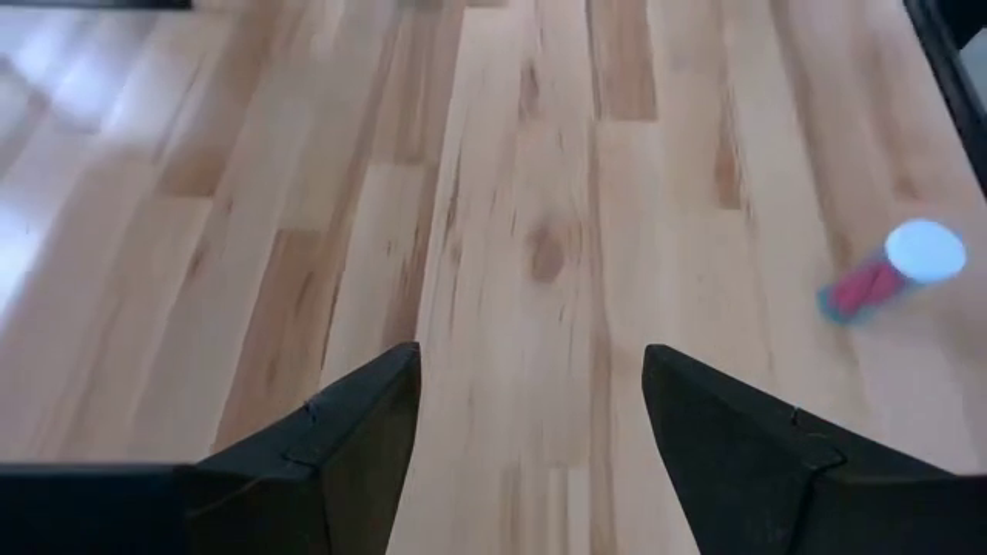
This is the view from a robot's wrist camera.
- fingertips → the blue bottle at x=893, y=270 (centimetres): 18.7
